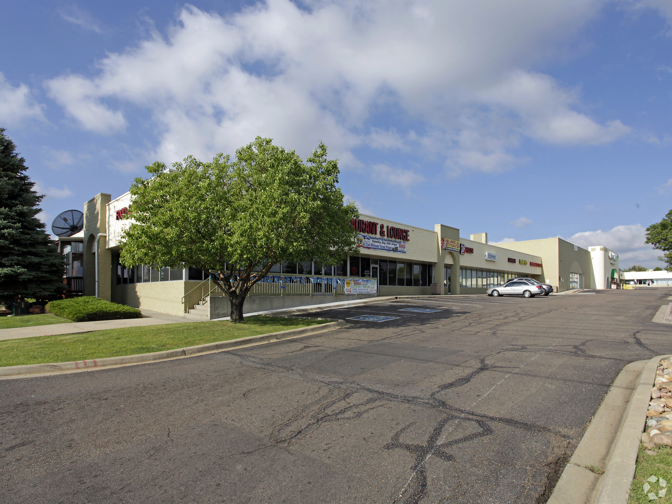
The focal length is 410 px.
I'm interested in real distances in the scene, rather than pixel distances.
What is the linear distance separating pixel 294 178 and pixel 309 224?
5.14ft

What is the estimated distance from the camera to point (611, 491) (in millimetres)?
3205

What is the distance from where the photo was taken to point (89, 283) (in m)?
28.3

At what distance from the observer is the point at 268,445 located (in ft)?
14.2

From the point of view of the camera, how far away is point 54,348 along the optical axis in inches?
368

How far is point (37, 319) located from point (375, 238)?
764 inches

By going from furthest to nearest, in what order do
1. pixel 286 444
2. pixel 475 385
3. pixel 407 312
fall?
pixel 407 312, pixel 475 385, pixel 286 444

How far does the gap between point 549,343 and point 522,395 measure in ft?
15.7

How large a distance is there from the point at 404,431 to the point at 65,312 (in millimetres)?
17895

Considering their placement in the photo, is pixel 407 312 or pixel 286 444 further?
pixel 407 312

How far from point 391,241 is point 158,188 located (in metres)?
19.0

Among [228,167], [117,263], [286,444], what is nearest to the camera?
[286,444]

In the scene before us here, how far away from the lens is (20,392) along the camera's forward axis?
6.28 meters

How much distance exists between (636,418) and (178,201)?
1254cm

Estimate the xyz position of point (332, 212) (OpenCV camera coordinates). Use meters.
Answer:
(-0.11, -1.37, 14.31)

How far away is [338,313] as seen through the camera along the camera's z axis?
1850cm

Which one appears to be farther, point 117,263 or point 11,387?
point 117,263

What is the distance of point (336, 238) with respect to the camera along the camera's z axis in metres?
14.9

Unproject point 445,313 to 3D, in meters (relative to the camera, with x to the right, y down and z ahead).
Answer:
(4.77, 2.70, 17.84)

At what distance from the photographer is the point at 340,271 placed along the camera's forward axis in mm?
27281

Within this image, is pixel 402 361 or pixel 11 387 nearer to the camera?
pixel 11 387

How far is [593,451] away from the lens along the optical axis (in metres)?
4.20

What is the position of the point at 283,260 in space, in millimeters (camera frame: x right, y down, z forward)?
(-1925, 302, 15008)
